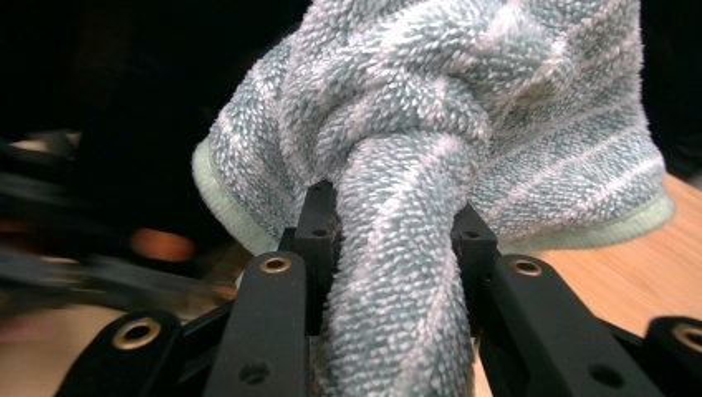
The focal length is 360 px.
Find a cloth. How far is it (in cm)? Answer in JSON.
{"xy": [398, 273], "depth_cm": 7.0}
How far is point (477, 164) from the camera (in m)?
0.091
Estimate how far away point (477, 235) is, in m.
0.078
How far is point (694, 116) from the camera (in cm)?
125.5
